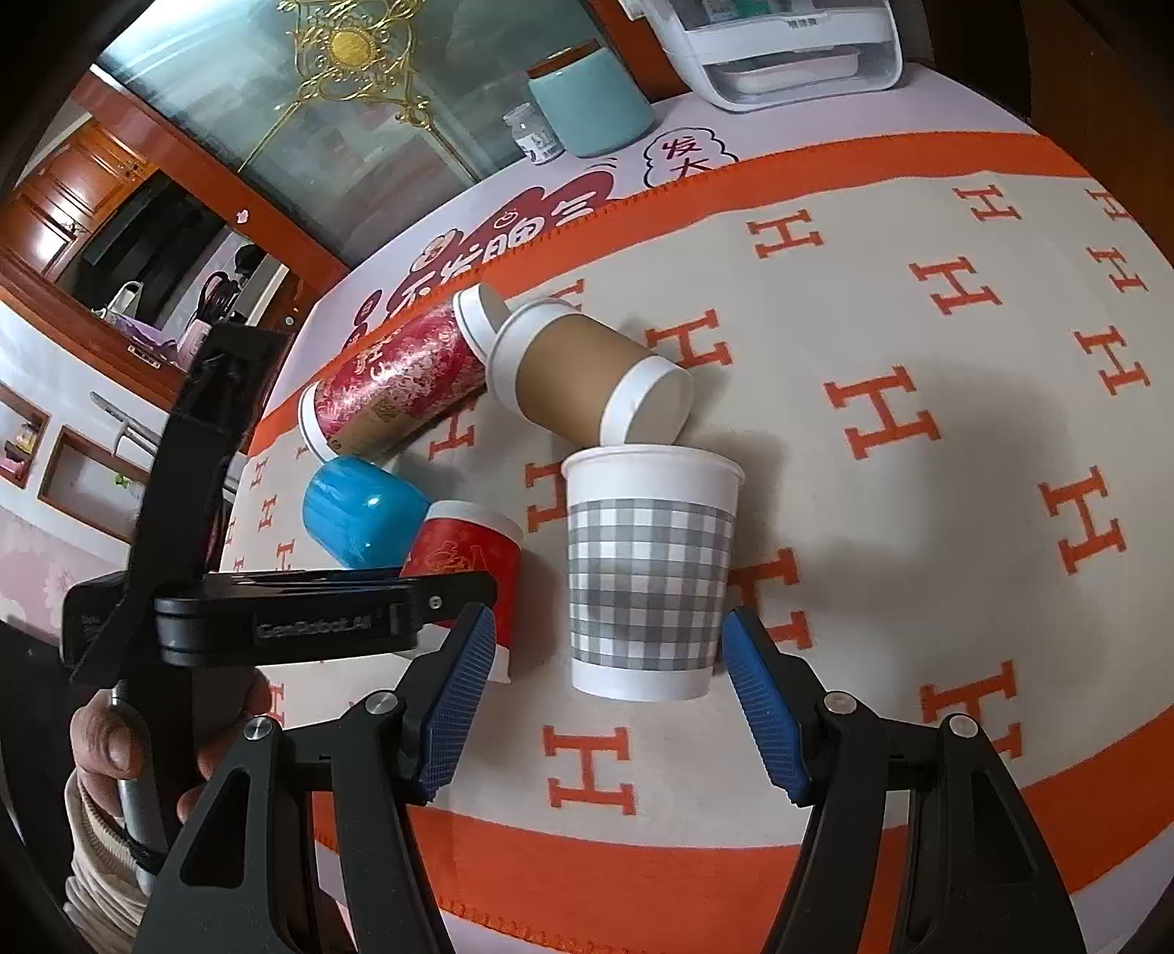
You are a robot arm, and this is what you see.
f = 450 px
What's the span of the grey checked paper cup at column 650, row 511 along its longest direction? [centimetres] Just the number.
8.7

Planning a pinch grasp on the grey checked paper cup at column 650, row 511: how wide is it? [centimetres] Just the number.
5.8

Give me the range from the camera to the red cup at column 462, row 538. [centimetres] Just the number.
20.8

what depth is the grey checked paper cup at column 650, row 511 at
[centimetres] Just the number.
14.9

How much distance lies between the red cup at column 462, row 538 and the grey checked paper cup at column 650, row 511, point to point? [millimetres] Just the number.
103

